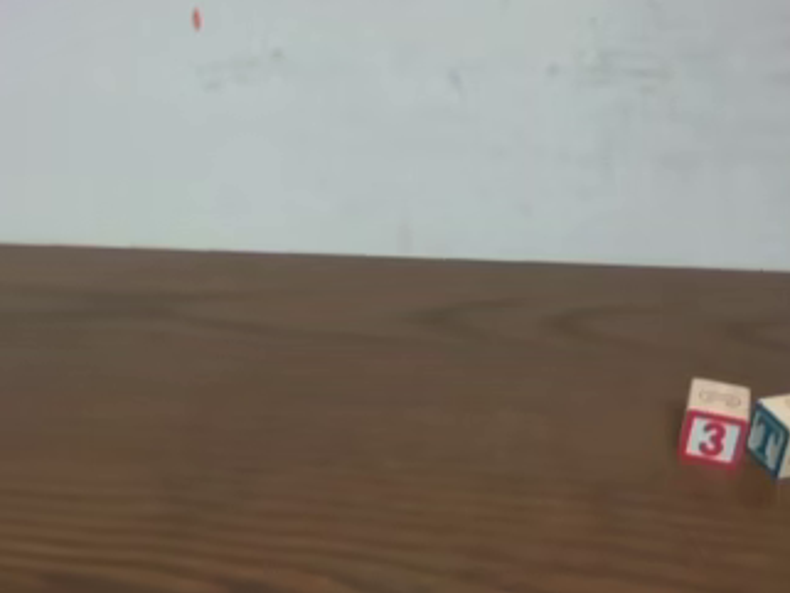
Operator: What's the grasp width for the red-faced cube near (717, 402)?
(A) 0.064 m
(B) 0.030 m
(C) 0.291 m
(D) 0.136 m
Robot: B
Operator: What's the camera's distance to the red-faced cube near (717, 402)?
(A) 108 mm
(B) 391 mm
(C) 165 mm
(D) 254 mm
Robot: B
